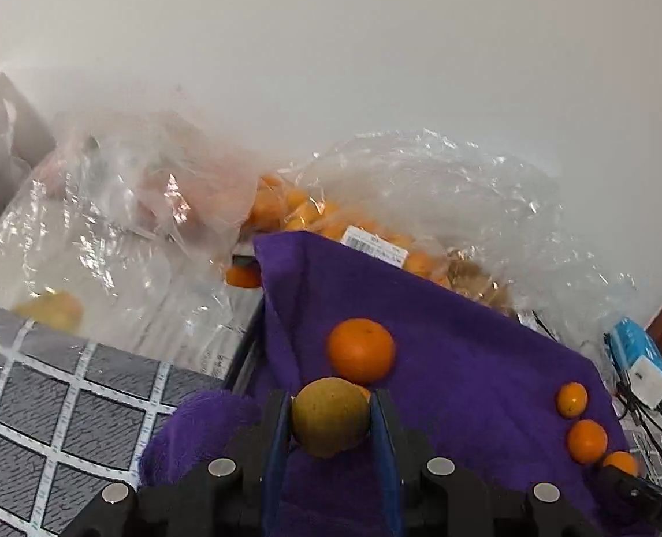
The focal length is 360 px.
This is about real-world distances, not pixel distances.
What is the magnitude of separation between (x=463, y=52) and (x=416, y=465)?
38.4cm

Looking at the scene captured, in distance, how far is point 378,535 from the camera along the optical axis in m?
0.104

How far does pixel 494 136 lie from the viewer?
355 millimetres

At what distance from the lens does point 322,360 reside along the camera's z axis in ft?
0.691

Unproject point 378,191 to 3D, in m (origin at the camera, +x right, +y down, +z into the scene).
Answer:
(0.044, -0.073, 0.328)

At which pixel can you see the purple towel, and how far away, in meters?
[457,371], 0.251 meters

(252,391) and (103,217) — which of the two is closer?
(252,391)

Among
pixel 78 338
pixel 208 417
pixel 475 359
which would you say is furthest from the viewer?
pixel 475 359

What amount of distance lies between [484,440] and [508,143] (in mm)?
320

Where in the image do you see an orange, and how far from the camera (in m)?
(361,350), 0.197 m

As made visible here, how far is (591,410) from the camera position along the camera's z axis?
0.250m

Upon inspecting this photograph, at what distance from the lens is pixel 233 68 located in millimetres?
322

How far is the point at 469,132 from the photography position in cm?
35.4

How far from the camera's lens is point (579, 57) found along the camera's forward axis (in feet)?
0.949

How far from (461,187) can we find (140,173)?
0.945 ft

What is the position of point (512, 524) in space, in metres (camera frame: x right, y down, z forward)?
(0.041, 0.055, 0.056)

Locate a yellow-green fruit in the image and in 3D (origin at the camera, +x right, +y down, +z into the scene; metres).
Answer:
(331, 415), at (0.000, 0.045, 0.102)

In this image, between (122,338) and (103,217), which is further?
(103,217)

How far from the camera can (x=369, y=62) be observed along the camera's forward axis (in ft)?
1.053

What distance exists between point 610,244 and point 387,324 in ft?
1.359
